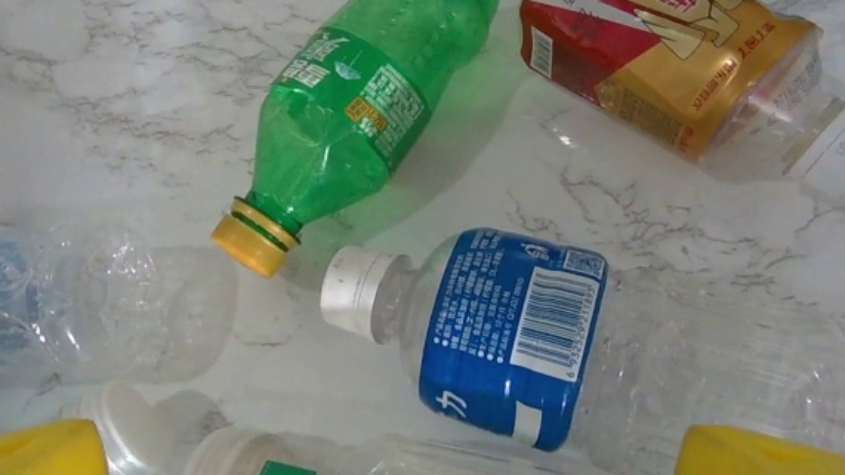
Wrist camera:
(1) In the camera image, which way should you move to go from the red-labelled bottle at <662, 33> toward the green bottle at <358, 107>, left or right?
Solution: left
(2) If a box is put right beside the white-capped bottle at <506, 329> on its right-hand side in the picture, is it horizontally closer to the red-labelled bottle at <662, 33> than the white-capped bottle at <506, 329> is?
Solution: yes
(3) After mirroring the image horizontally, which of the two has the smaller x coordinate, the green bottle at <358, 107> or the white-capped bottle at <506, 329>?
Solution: the white-capped bottle
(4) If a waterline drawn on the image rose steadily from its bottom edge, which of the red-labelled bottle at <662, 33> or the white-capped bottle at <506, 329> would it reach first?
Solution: the white-capped bottle
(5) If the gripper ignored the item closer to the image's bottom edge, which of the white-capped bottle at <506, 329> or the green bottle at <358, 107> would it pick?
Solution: the green bottle
